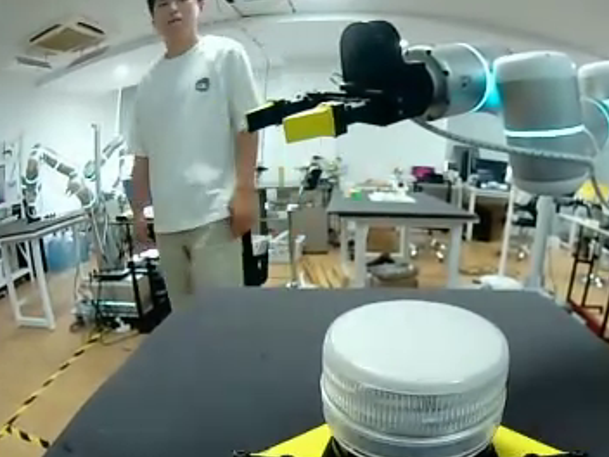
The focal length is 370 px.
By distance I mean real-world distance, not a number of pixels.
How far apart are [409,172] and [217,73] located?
11.737 ft

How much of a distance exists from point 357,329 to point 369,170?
14.571ft

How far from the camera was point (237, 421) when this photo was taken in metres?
0.316

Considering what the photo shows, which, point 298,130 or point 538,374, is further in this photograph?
point 538,374

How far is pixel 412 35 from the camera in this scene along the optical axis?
3189mm

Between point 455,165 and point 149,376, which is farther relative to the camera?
point 455,165

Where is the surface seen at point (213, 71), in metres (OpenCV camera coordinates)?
(-0.295, -0.470, 1.019)

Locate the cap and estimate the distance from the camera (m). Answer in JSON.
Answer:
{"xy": [412, 379], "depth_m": 0.059}

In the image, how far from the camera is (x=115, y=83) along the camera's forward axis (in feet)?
14.649

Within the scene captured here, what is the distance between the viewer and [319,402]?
1.118 feet

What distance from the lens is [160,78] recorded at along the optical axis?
104.0 centimetres

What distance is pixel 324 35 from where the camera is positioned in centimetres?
360.0

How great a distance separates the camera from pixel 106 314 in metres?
2.401

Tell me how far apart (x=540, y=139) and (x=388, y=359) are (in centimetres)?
37.6

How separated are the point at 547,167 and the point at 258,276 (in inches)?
68.64

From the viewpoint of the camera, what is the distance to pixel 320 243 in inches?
144.72

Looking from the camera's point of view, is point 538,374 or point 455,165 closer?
point 538,374

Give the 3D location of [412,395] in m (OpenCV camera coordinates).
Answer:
(0.018, 0.029, 0.058)
